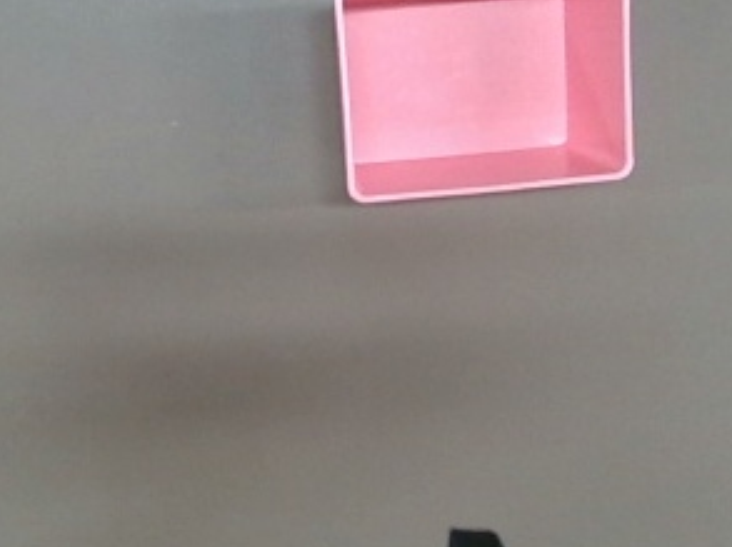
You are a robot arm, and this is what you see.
(1) how far away is the surface at [51, 223] from the surface at [338, 295]
Use mm. Number only.
Solution: 172
(2) camera to the surface at [51, 223] distance pls
Use mm. Number only.
Solution: 536
(3) Depth of the surface at [18, 375] from the viewer in mm? Number only.
Solution: 555
(4) please estimate depth for the surface at [703, 33]
Use mm. Number only.
Solution: 566
(5) In this picture, how far from the camera is the surface at [630, 118] in mm? Number only.
Solution: 518
(6) How far away does the surface at [13, 445] sit from the point where this was shot in mm? Number only.
Solution: 565
